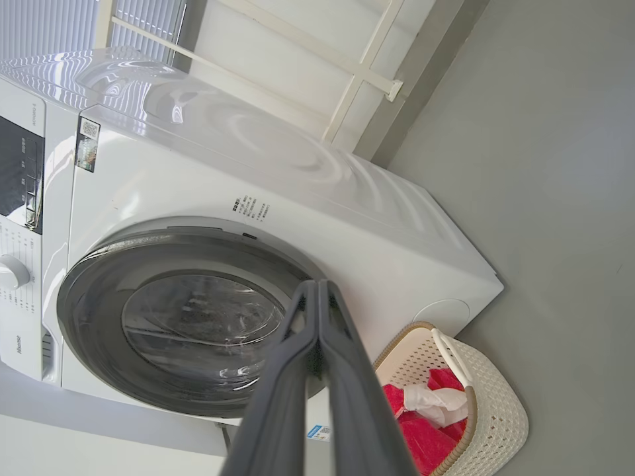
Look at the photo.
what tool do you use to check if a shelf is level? a spirit level
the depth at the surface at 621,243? 0.436 m
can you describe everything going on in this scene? a white front-loading washing machine stands on a plain grey floor, and the view is tilted so it looks like it's leaning over. next to it is a cream woven-look basket holding red and white fabric. a grey gripper pokes in from the bottom edge, and there's a pale railing and a wall behind the machine.
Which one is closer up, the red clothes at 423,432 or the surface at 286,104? the red clothes at 423,432
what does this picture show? a tilted view from a gripper of a white washing machine with a basket of laundry beside it on a grey floor.
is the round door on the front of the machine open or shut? looks shut
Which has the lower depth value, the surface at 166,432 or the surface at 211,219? the surface at 211,219
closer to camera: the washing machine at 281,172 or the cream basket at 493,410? the cream basket
